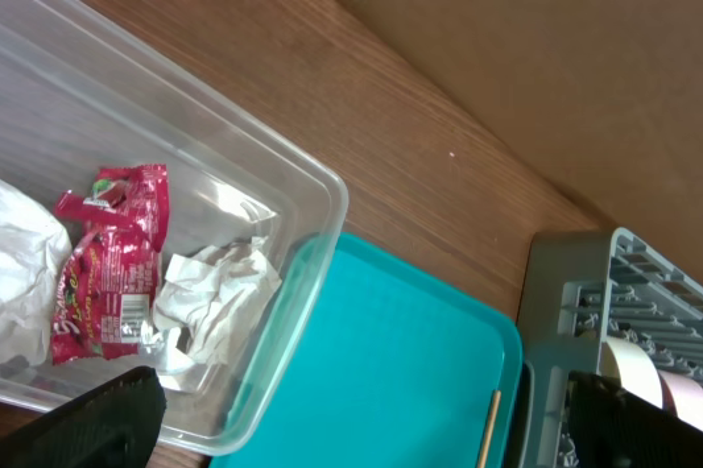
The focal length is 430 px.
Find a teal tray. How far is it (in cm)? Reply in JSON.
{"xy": [409, 351], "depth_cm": 43.0}
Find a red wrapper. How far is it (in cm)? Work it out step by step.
Position in the image: (110, 281)
Opposite edges: (107, 359), (113, 169)
Apparent size = sqrt((113 - 107)^2 + (359 - 169)^2) = 190 px
Real size: about 12.5 cm
Distance = focal length * real size / apparent size = 430 * 12.5 / 190 = 28.3 cm
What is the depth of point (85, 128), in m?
0.30
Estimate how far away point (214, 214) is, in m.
0.35
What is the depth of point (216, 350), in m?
0.30
